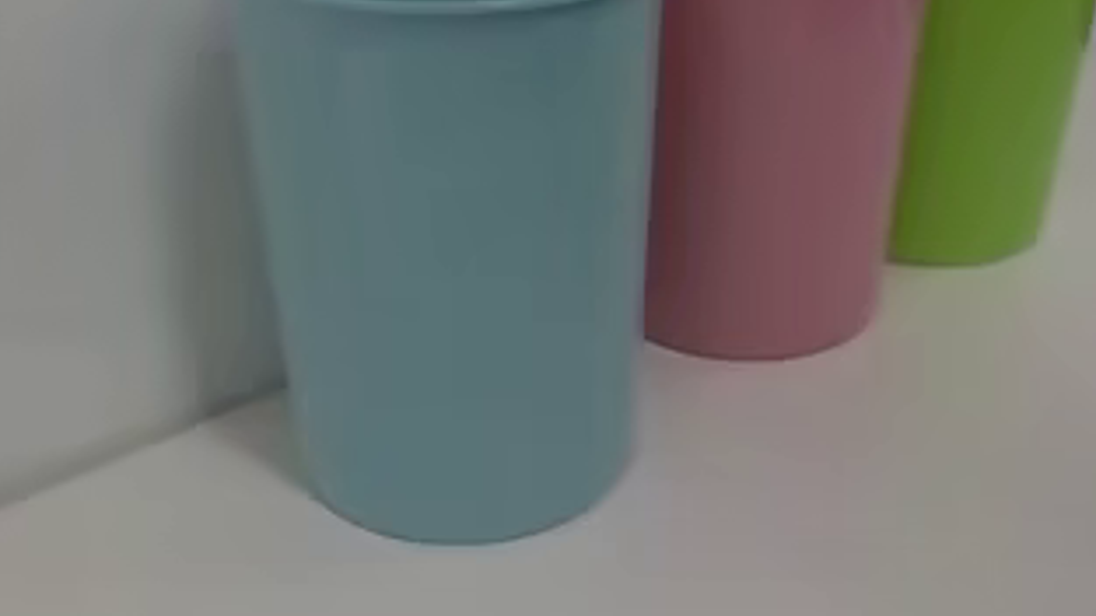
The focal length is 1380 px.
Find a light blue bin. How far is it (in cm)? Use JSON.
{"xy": [449, 155], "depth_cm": 46.7}
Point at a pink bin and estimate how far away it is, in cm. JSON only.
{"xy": [796, 5], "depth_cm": 58.1}
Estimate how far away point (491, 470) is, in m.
0.549
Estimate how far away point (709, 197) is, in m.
0.640
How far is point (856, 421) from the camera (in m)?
0.648
